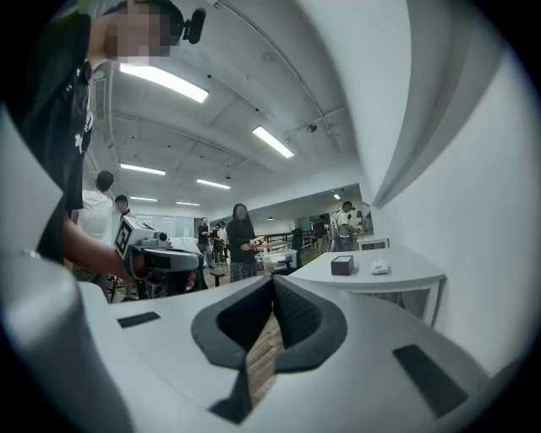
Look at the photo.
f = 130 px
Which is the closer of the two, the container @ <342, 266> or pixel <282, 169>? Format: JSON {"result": "container @ <342, 266>"}
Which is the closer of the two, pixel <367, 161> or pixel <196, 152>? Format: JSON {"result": "pixel <367, 161>"}
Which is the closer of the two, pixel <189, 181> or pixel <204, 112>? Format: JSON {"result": "pixel <204, 112>"}
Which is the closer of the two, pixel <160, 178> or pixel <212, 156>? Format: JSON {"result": "pixel <212, 156>"}
